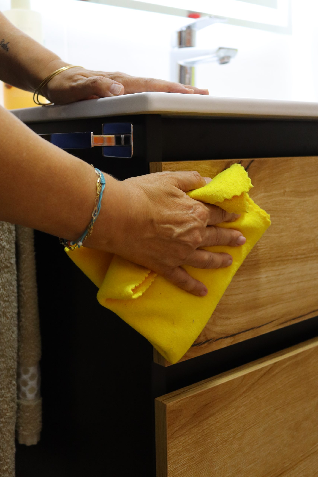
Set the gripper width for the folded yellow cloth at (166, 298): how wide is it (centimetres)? about 15.7 centimetres
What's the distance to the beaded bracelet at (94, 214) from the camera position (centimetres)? about 55.3 centimetres
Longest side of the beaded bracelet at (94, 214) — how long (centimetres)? about 6.5 centimetres
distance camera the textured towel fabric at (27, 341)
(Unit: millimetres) about 744 millimetres
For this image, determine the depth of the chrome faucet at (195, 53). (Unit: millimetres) about 1074 millimetres
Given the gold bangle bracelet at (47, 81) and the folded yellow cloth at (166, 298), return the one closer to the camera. the folded yellow cloth
